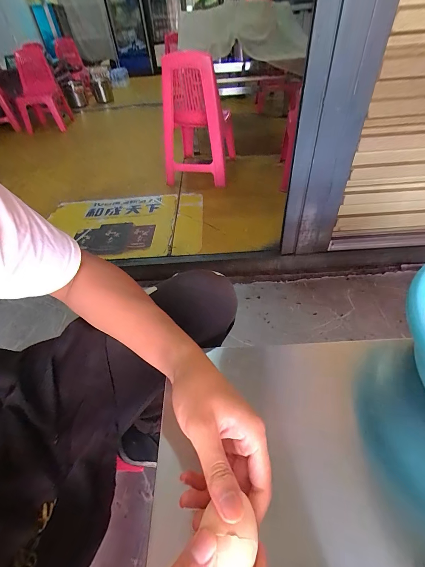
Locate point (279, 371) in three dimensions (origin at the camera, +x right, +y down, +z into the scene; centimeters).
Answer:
(9.5, 12.4, 39.5)

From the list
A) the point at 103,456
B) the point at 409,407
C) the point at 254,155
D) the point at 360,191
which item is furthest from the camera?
the point at 254,155

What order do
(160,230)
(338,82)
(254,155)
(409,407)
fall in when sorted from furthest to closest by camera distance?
(254,155)
(160,230)
(338,82)
(409,407)

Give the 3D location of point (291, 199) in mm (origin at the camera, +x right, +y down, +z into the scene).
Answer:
(308, -328, 1087)

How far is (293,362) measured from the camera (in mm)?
394

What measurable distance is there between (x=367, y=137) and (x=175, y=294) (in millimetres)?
835

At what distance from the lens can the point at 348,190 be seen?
1.010 m

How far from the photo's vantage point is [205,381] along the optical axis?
0.862 feet

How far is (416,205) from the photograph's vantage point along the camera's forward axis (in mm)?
1043

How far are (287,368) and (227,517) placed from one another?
0.224 meters

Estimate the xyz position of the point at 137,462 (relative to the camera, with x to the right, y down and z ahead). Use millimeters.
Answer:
(-176, 420, 654)

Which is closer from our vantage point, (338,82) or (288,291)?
(338,82)

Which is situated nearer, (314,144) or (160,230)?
(314,144)

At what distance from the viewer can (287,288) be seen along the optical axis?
1189 millimetres

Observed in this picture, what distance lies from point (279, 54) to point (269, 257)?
1.372 meters

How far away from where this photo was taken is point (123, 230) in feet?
4.717

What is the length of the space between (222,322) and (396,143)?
874 mm

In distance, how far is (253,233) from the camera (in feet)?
4.672

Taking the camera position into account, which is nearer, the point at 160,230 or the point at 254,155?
the point at 160,230

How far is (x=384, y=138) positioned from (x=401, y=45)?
0.826ft

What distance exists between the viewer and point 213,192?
1.680 meters

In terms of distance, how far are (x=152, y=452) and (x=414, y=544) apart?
0.526 meters

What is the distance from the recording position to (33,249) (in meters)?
0.325
